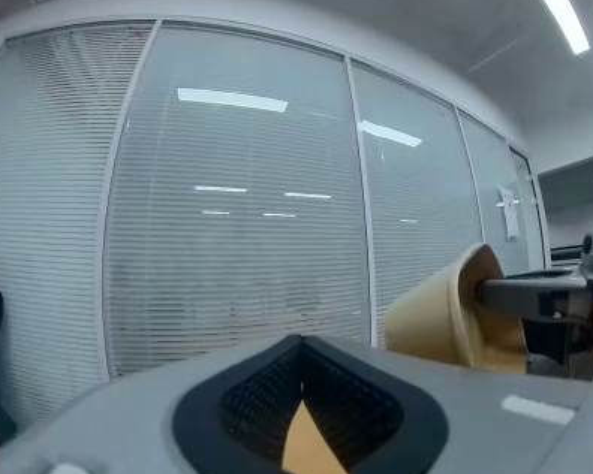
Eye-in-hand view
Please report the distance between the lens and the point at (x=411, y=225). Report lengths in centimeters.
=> 113.3 cm
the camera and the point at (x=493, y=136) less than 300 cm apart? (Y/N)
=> Y
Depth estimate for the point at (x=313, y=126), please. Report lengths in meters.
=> 1.012 m
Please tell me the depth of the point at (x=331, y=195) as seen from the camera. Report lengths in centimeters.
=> 99.6 cm
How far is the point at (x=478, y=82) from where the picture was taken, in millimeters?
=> 1881 mm
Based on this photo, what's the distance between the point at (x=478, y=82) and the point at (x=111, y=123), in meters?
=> 3.413 m
